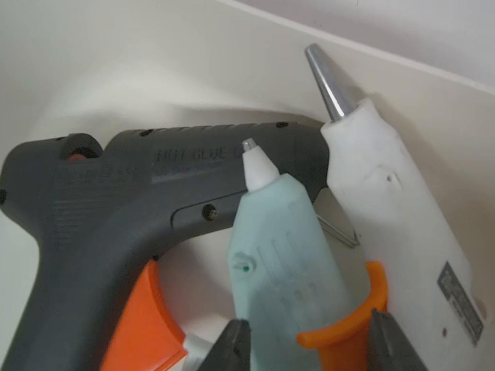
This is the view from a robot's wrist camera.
**What forward distance along the tool axis separates the fingertips from the black glue gun near (104, 202)?**
3.5 centimeters.

**What's the lateral misalignment of the black glue gun near (104, 202) relative to the jaws?**
6.8 centimeters to the left.

**Along the tool's up/down axis, how far is the black glue gun near (104, 202) from the gripper's pointing line?**
1.4 centimeters up.

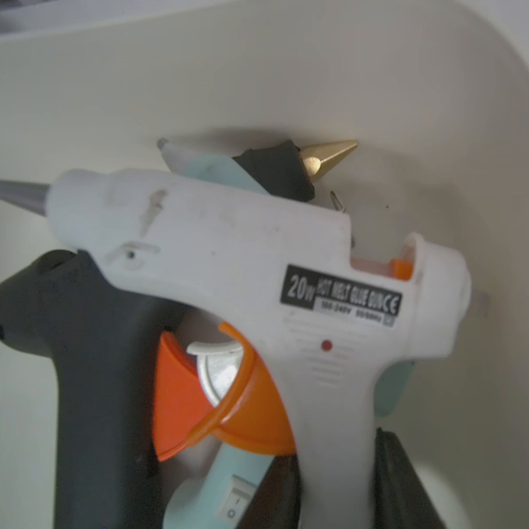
**What forward distance along the tool axis separates the fingertips from the dark gun near (91, 366)?**
1.8 centimeters.

**What's the lateral misalignment of the dark gun near (91, 366) relative to the jaws?**
8.2 centimeters to the left.

**Along the tool's up/down axis, how far is the dark gun near (91, 366) from the gripper's pointing line?**
1.2 centimeters up.

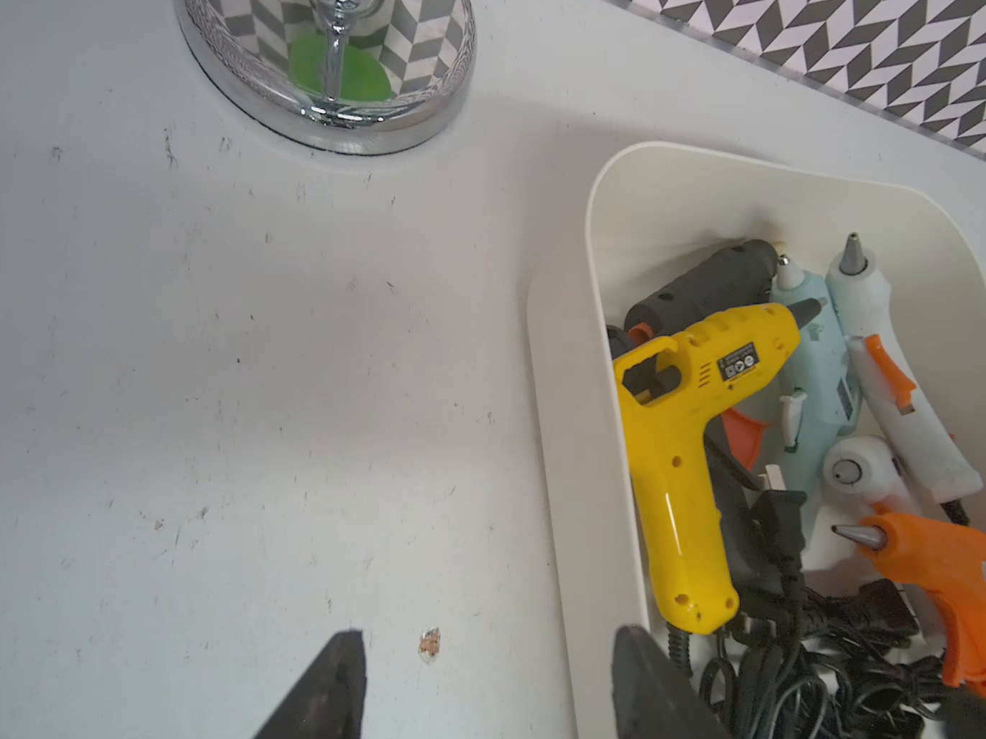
**What forward distance along the tool axis separates the fingertips from the orange glue gun near (956, 577)?**
8.1 centimeters.

**What's the lateral misalignment of the orange glue gun near (956, 577) relative to the jaws?**
22.3 centimeters to the right.

